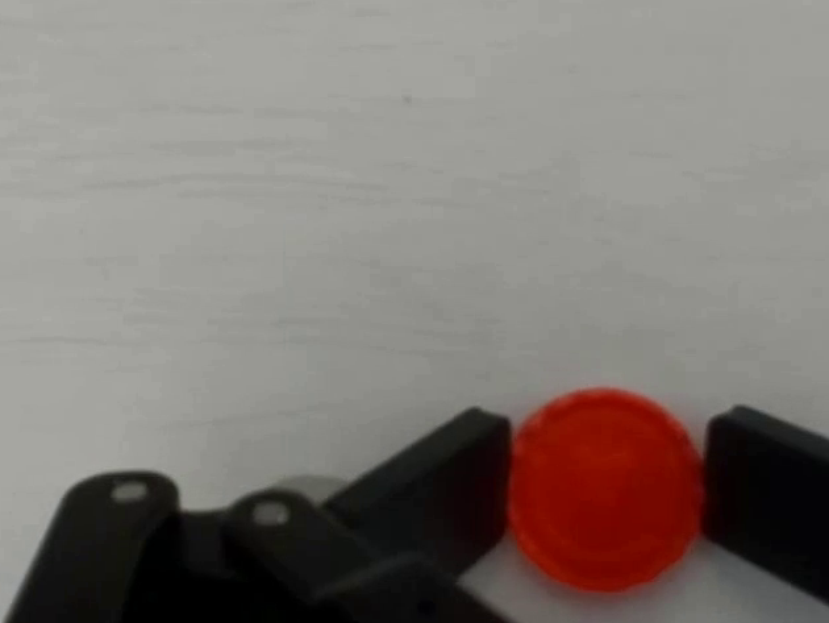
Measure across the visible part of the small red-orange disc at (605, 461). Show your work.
Physical size: about 3.2 cm
Edges: (605, 387), (605, 594)
Size in the image = 594 - 387 = 207 px
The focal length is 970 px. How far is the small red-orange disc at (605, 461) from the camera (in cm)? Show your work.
Distance = focal length * physical size / size in the image = 970 * 3.2 / 207 = 15.0 cm
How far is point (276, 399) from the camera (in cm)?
15.7
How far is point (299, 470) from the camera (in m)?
0.157
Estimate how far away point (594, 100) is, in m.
0.158
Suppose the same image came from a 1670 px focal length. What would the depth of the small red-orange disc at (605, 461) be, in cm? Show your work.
Distance = focal length * physical size / size in the image = 1670 * 3.2 / 207 = 25.8 cm
